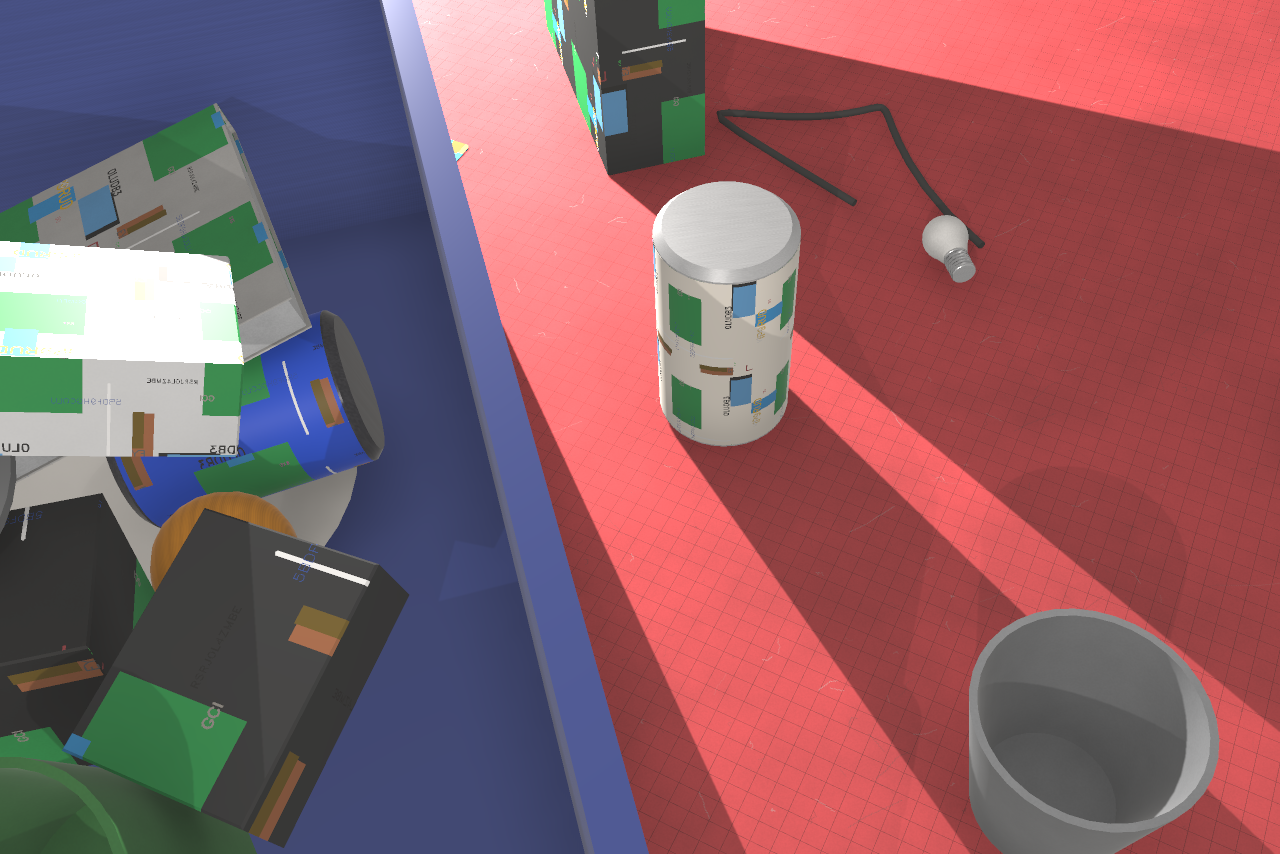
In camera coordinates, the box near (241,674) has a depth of 14.8 inches.
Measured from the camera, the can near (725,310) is 21.1 inches away.
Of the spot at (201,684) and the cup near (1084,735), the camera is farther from the cup near (1084,735).
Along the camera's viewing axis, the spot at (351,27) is 24.9 inches out.
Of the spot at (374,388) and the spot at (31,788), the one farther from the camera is the spot at (374,388).
